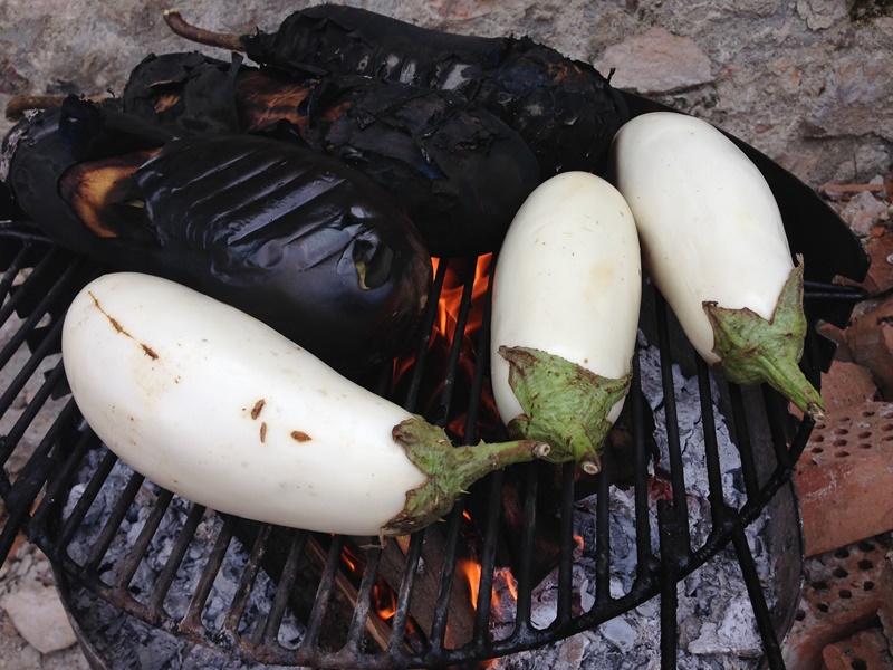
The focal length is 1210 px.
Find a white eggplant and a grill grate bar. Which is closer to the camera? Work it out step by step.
White eggplant: at (253, 417), depth ≈ 47.1 cm
Grill grate bar: at (671, 424), depth ≈ 52.6 cm
Compare the depths: 47.1 < 52.6
Closer to the camera: white eggplant
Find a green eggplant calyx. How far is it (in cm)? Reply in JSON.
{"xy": [449, 470], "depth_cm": 47.5}
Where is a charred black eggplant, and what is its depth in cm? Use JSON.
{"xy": [358, 133], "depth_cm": 55.5}
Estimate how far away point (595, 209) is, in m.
0.549
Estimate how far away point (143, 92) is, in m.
0.595
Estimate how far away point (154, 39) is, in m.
0.760
